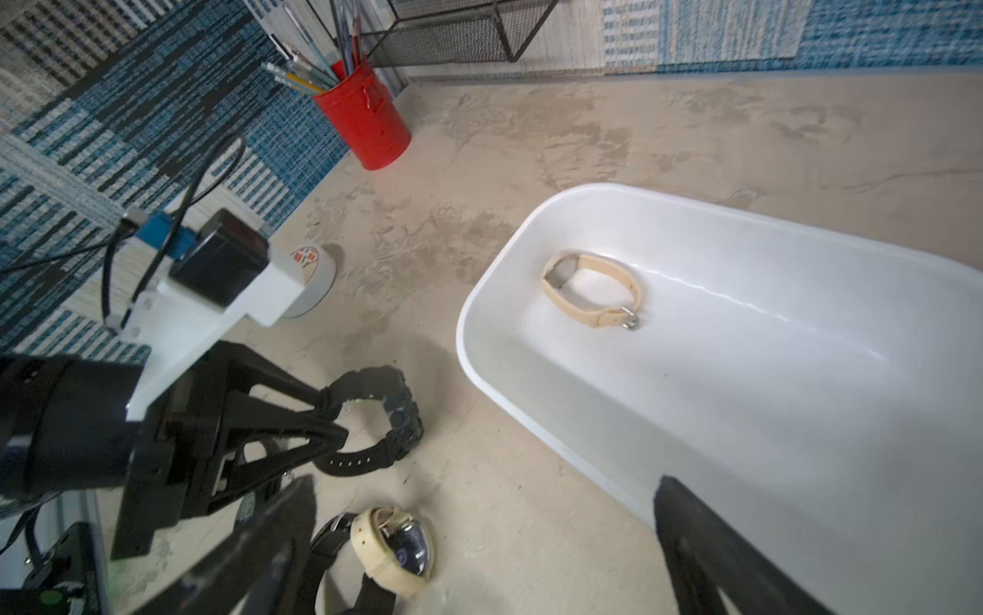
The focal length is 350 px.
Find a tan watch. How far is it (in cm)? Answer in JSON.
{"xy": [564, 263], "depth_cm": 28.1}
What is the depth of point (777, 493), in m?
0.185
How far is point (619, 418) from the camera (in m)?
0.232
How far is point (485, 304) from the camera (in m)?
0.254
